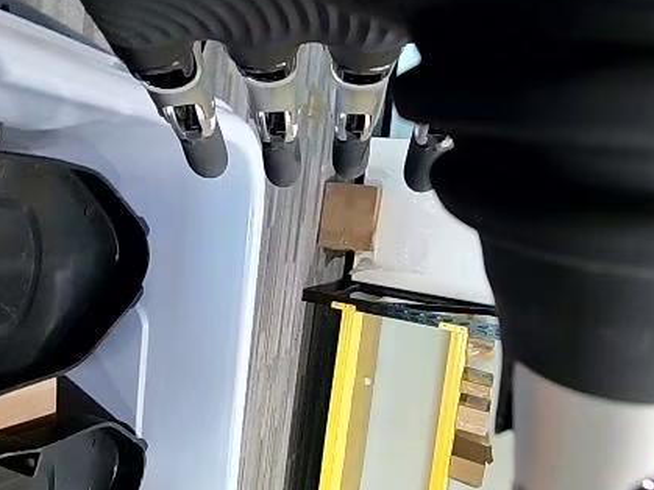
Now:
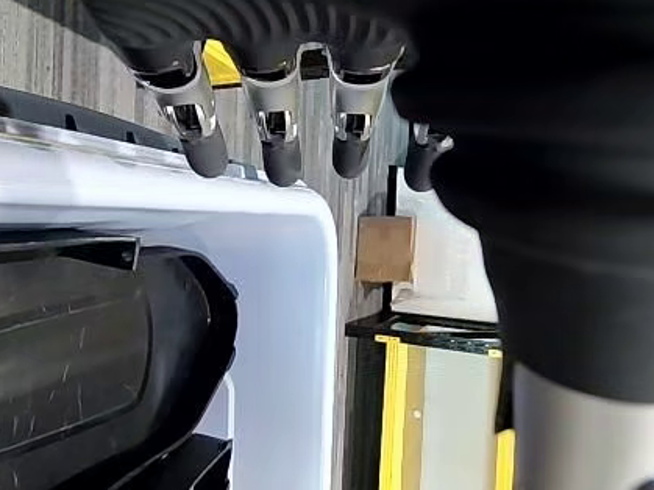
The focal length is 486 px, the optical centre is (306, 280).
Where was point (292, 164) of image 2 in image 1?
on the gripper
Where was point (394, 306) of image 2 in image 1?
[354, 275]
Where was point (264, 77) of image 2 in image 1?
on the gripper
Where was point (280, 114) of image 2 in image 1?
on the gripper
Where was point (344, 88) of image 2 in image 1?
on the gripper
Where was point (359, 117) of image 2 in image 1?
on the gripper
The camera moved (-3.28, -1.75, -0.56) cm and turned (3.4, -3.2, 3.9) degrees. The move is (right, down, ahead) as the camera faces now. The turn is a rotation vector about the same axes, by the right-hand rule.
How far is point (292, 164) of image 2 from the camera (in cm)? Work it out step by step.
Match in image 1: it moves with the camera, so can't triangulate
Estimated depth ≈ 16.9 cm
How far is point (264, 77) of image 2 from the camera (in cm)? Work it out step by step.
Match in image 1: it moves with the camera, so can't triangulate
Estimated depth ≈ 12.0 cm
